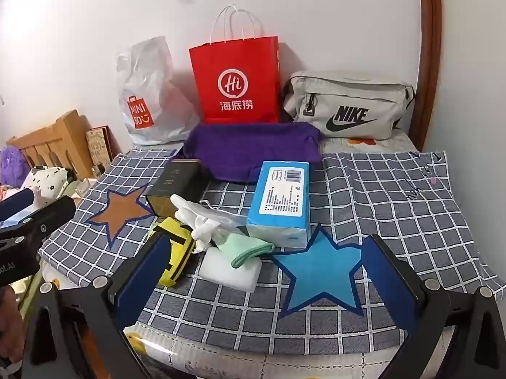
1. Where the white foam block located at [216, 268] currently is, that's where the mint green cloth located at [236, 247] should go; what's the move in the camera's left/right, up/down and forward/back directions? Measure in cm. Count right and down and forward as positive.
(-2.9, 3.3, -0.2)
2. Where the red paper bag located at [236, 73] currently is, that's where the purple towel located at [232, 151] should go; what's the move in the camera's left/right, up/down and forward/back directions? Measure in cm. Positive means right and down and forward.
(0.7, -21.1, -1.3)
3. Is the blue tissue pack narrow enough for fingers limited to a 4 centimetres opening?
nope
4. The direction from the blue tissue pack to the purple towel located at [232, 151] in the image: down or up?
up
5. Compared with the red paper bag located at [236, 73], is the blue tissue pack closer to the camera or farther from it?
closer
